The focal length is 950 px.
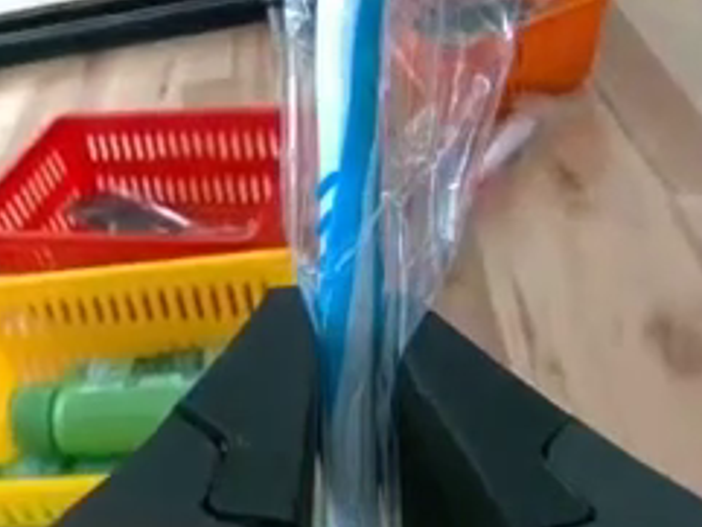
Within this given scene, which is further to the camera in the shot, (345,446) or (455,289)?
(455,289)

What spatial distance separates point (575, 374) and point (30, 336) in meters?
0.231

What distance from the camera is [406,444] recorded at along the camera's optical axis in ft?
0.273

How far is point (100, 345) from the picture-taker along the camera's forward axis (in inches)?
16.02

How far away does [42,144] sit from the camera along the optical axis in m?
0.510

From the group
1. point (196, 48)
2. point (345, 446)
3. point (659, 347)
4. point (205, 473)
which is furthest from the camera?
point (196, 48)

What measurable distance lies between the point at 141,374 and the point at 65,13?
0.525 meters

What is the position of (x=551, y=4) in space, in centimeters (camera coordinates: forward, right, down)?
(56.4, 11.8, -15.4)

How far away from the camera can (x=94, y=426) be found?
0.336 meters

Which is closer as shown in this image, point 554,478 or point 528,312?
point 554,478

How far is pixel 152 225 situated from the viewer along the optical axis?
1.603 ft

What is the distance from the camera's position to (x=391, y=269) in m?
0.097

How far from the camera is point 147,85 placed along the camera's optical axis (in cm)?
68.5

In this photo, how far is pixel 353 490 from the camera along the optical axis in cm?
9.1

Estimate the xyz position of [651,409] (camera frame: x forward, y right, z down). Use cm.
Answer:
(37.5, 11.2, 5.4)

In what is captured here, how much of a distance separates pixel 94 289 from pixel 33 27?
18.52 inches

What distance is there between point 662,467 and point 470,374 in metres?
0.294
